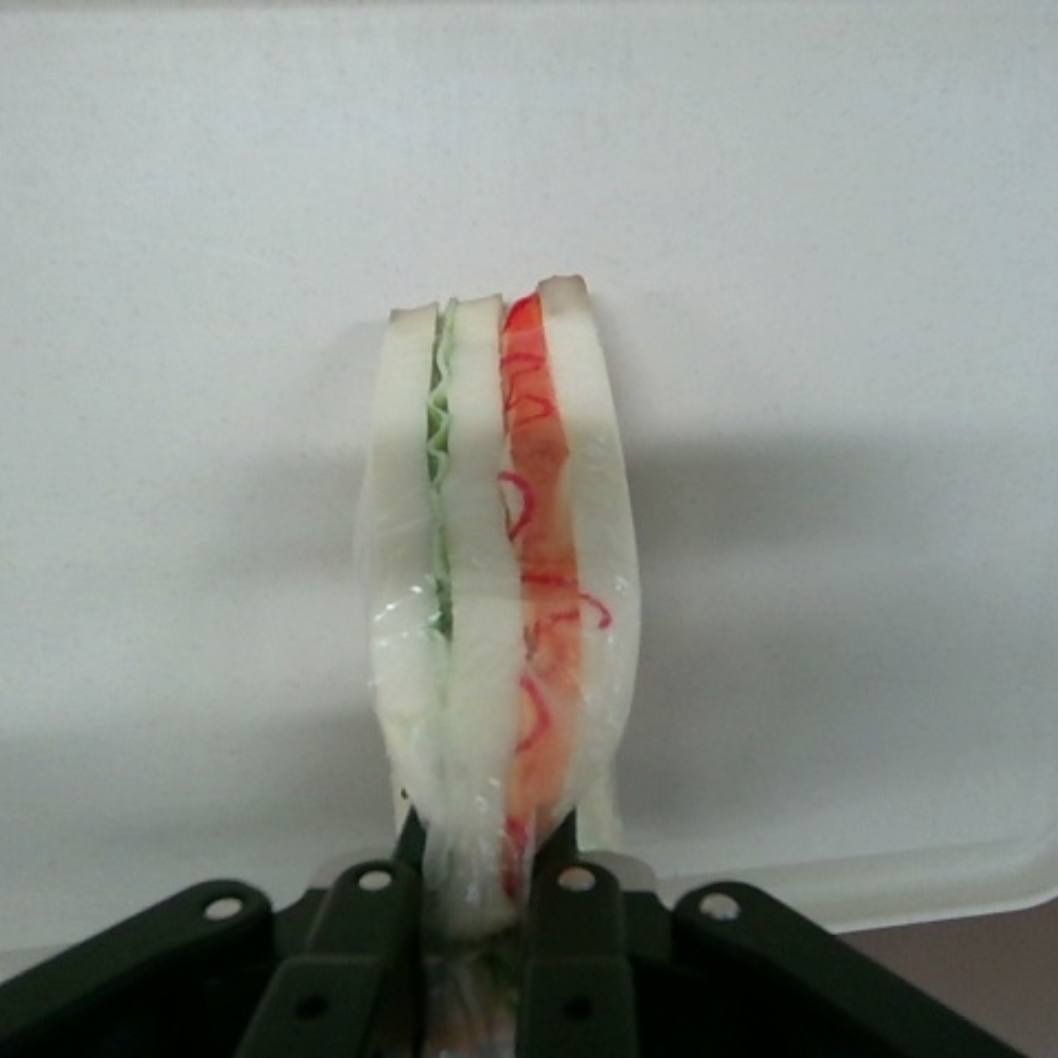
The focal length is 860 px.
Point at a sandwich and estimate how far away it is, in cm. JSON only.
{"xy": [494, 596], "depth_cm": 14.1}
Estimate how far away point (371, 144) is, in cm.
19.8
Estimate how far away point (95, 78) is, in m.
0.188
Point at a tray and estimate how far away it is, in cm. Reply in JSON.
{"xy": [913, 265], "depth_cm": 21.9}
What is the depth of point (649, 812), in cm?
25.3
